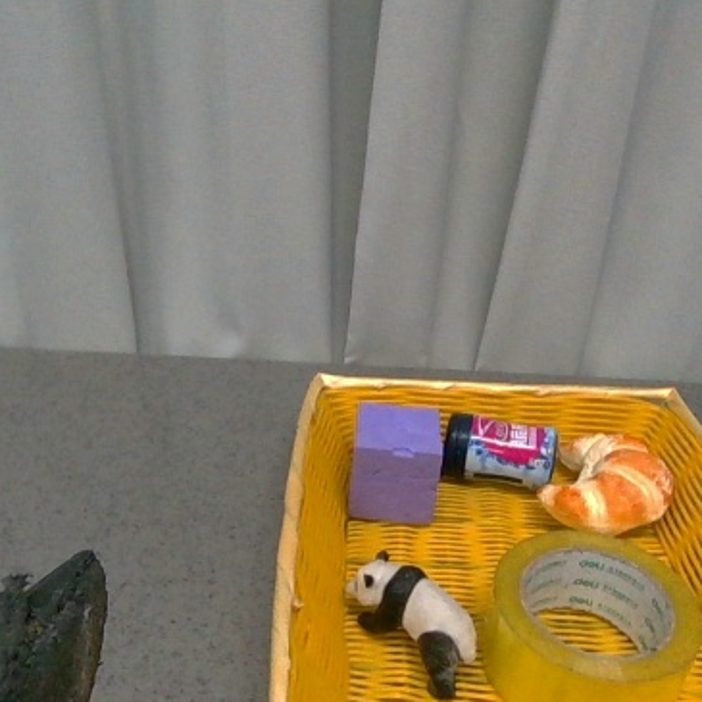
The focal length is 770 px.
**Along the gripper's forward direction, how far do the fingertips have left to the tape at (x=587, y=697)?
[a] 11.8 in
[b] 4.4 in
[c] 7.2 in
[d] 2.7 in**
c

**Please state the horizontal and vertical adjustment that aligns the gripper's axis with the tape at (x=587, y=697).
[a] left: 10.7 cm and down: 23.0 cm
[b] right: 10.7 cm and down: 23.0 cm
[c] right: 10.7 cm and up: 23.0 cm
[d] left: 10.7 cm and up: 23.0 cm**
b

